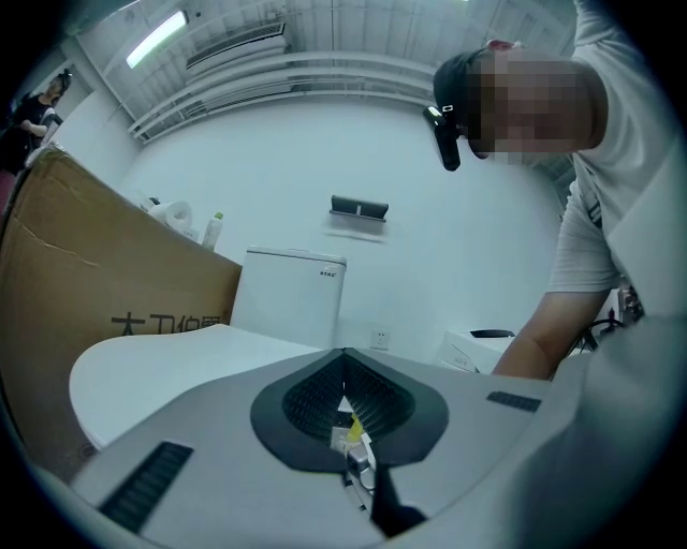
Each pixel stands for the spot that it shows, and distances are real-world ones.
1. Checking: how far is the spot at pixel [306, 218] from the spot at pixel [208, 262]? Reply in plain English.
Estimated: 55.5 cm.
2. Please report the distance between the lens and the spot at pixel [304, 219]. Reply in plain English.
The spot at pixel [304, 219] sits about 83.8 cm away.
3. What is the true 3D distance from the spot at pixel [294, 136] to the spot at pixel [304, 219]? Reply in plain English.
Around 81.5 cm, point to point.
